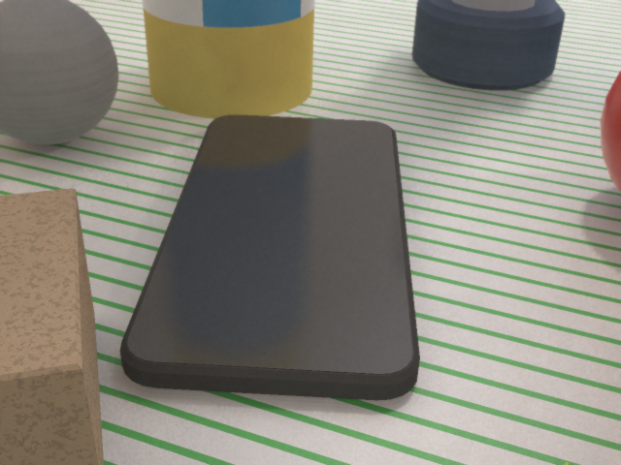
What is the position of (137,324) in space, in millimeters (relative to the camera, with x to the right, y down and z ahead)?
(-45, 24, 200)

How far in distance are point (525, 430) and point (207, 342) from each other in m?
0.080

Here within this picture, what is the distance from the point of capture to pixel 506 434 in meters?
0.182

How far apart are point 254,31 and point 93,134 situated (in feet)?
0.257

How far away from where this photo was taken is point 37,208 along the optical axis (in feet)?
0.602

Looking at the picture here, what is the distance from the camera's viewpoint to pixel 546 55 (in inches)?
14.47

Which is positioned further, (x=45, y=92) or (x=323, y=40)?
(x=323, y=40)

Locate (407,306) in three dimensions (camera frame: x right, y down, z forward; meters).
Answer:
(0.026, 0.020, 0.209)

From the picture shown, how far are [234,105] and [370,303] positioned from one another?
0.149m

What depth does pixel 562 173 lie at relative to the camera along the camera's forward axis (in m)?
0.298

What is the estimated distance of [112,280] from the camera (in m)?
0.230

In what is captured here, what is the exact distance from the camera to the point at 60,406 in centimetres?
14.1

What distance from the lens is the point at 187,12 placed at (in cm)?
31.2

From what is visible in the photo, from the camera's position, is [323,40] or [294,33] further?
[323,40]

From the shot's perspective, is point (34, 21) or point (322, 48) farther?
point (322, 48)

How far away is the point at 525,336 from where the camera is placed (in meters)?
0.213

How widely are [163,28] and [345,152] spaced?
0.322 ft
